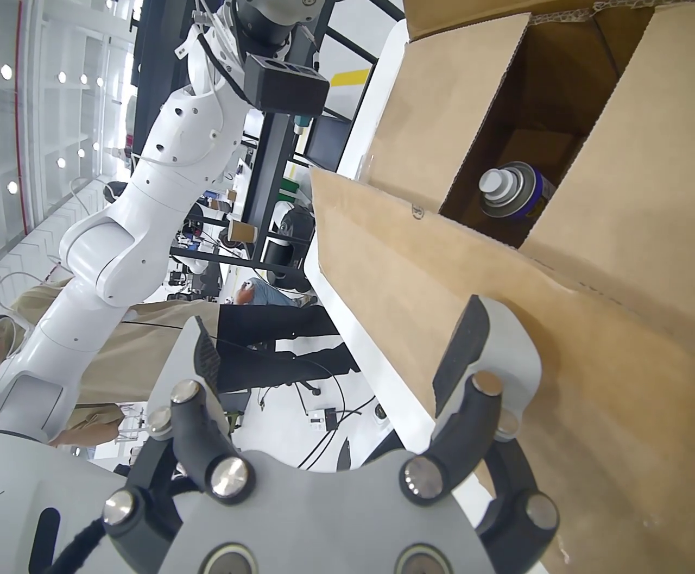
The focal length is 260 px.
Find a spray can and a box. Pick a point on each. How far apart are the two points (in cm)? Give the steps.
Spray can: pixel (515, 190), depth ≈ 17.2 cm
Box: pixel (599, 281), depth ≈ 10.0 cm
Offset in the image plane ≈ 6.6 cm
Depth offset = 17.2 - 10.0 = 7.2 cm
Total distance = √(offset in the image plane² + depth offset²) = √(6.6² + 7.2²) = 9.8 cm
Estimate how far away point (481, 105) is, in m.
0.151
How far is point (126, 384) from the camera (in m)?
0.745
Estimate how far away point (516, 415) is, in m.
0.075
